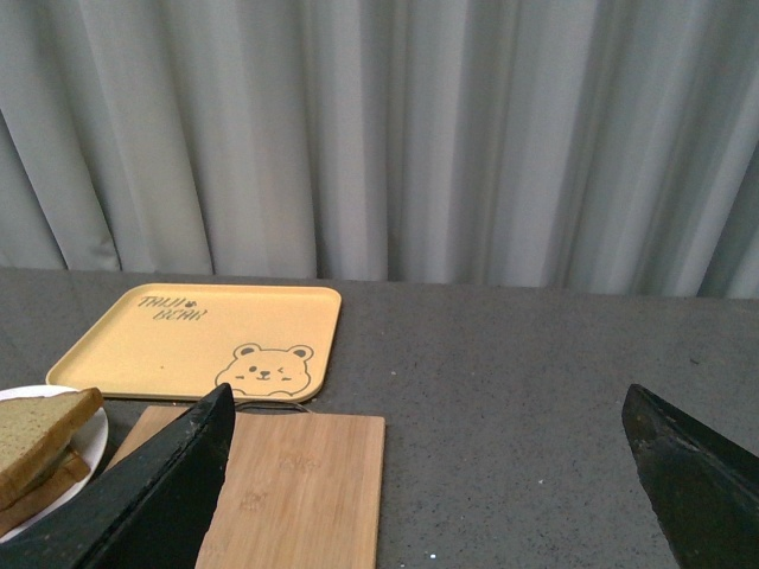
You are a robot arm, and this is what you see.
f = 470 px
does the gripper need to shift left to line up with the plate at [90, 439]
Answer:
yep
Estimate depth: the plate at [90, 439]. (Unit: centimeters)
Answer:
Roughly 42.1 centimeters from the viewpoint.
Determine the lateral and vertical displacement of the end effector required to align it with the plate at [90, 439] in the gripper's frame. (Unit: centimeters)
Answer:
The gripper should go 26.9 centimeters to the left and 25.8 centimeters down.
